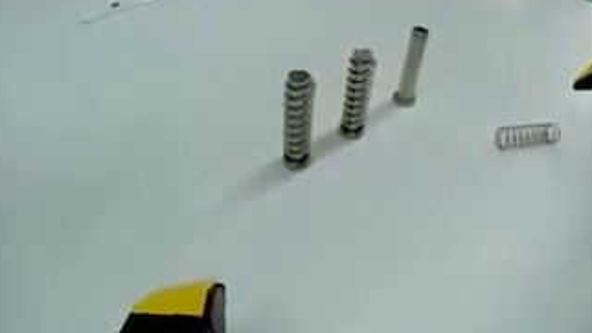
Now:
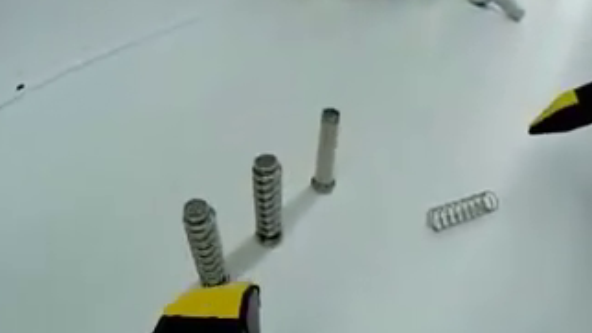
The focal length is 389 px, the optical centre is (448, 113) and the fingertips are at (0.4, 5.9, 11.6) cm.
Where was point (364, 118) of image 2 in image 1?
[441, 62]
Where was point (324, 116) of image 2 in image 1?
[413, 33]
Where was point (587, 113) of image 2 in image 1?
out of view
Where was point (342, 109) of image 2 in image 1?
[430, 30]
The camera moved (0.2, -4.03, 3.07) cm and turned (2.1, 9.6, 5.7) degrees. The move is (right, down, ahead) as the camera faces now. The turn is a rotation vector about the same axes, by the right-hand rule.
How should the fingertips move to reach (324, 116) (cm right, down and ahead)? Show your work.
Same point in image 1: (413, 33)
Lens distortion: small
Corrected for the turn = (413, 33) rotated by (-2.1, -9.6, -5.7) degrees = (339, 53)
Parallax in y = 53 - 116 = -63 px
Pixels from centre = 53 - 113 = -60 px
Depth = (focal length · move down - pixels from centre · move ahead) / parallax = (389 · (-4.03) - (-60) · 3.07) / (-63) = (-1567.67 - (-184.2)) / (-63) = -1383.47 / (-63) = 22.0 cm
Right of the camera ≈ -7.3 cm
Down from the camera ≈ 0.2 cm
From the fingertips = (right, down, depth) - fingertips = (-7.3, 0.2, 22.0) - (0.4, 5.9, 11.6) = (-7.7, -5.7, 10.4) cm
Between the fingers? no
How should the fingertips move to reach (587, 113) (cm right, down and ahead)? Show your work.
Same point in image 1: out of view, so can't triangulate
Depth ≈ 29.2 cm
Right of the camera ≈ 10.9 cm
Down from the camera ≈ -0.1 cm
From the fingertips = (right, down, depth) - fingertips = (10.9, -0.1, 29.2) - (0.4, 5.9, 11.6) = (10.5, -6.0, 17.6) cm
Between the fingers? no
